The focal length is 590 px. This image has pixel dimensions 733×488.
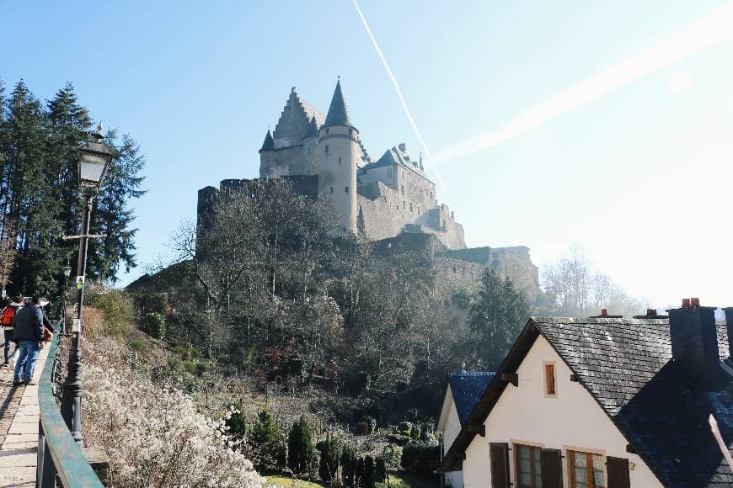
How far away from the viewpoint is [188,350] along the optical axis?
29.8 meters

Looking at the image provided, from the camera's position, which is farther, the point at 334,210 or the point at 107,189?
the point at 334,210

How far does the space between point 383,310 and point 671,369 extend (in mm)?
29372

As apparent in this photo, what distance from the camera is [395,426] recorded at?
32312 millimetres

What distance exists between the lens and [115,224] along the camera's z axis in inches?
1508

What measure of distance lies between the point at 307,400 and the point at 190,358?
21.5 feet

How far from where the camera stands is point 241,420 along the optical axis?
20281 millimetres

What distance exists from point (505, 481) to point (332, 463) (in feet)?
41.0

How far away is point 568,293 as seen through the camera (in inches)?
2655

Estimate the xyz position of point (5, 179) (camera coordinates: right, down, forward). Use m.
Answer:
(-19.89, -3.55, 32.53)

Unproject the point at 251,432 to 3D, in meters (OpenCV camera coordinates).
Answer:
(-4.16, 6.84, 21.34)

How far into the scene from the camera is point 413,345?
3944 cm

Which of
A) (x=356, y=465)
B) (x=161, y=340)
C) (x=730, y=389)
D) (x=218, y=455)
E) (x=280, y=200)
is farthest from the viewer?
(x=280, y=200)

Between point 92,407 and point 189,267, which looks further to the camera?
point 189,267

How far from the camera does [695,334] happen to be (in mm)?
11195

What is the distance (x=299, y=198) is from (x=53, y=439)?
4784 centimetres

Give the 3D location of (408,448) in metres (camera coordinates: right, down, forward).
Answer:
(1.86, 9.12, 26.36)

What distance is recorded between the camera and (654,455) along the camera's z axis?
8.96 metres

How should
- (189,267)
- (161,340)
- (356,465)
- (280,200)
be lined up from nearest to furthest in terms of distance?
(356,465), (161,340), (189,267), (280,200)

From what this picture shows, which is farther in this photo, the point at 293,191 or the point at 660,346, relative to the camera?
the point at 293,191

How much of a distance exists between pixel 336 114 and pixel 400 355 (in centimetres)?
3021

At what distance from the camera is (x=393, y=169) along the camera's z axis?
76188mm

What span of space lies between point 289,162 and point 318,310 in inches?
1208
